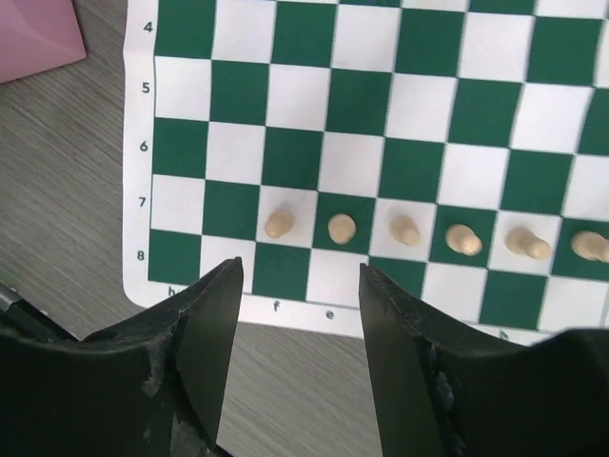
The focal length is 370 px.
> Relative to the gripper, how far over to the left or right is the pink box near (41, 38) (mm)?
142 mm left
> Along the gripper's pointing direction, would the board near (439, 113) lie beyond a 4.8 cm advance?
Yes
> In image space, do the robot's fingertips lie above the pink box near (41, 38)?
No
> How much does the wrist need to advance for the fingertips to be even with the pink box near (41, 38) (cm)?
12.5 cm
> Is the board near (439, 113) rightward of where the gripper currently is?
Yes
